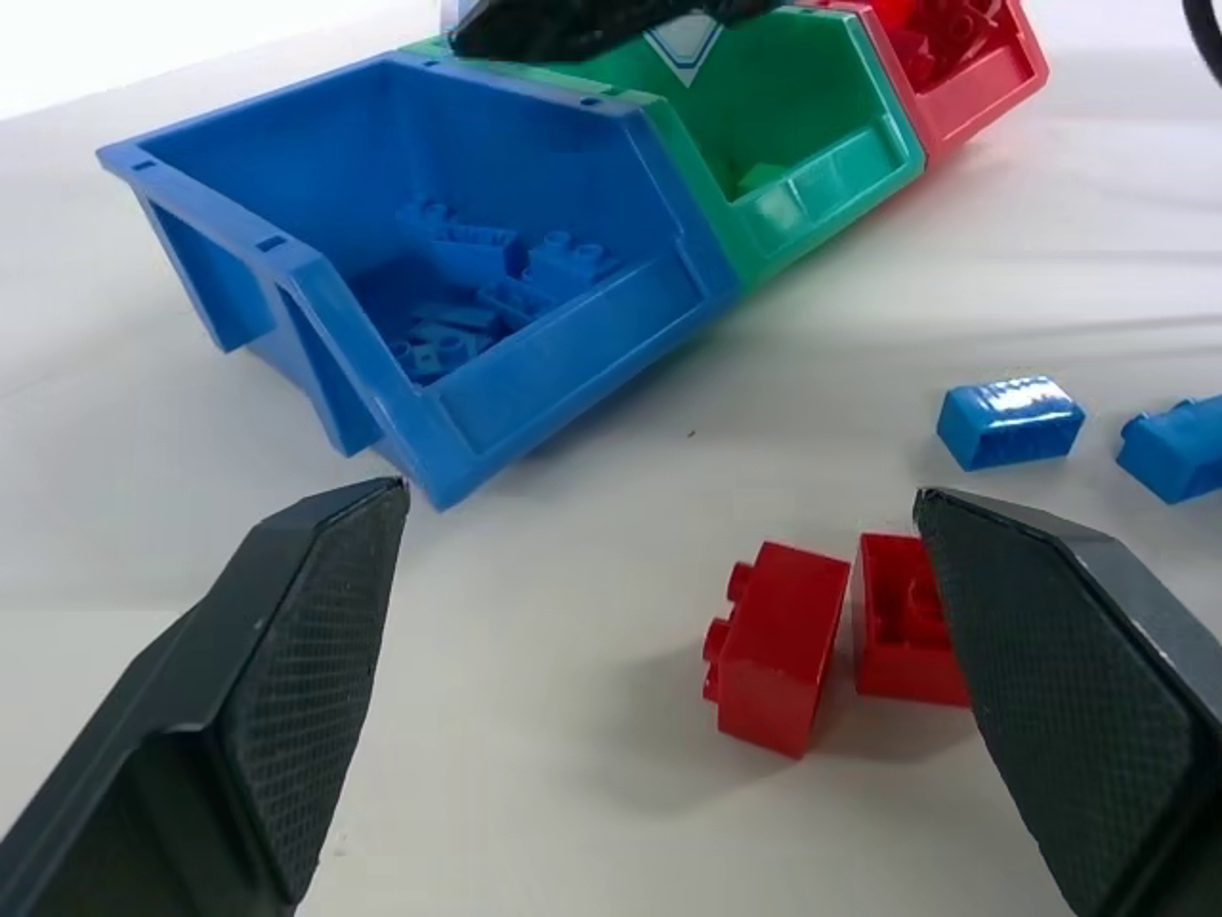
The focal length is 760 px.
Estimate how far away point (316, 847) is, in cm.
7.2
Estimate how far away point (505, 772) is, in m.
0.16
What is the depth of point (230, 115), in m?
0.27
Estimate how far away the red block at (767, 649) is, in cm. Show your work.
Real span ≈ 4.3 cm
Endpoints: (744, 741), (793, 548)
Span in the image = √((793 − 744)² + (741 − 548)²) = 199 px
Depth = focal length × real span / span in the image = 760 × 4.3 / 199 = 16.4 cm
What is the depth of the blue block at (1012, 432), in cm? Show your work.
Real span ≈ 2.4 cm
Endpoints: (1004, 383), (1017, 462)
Span in the image = √((1017 − 1004)² + (462 − 383)²) = 80 px
Depth = focal length × real span / span in the image = 760 × 2.4 / 80 = 22.8 cm
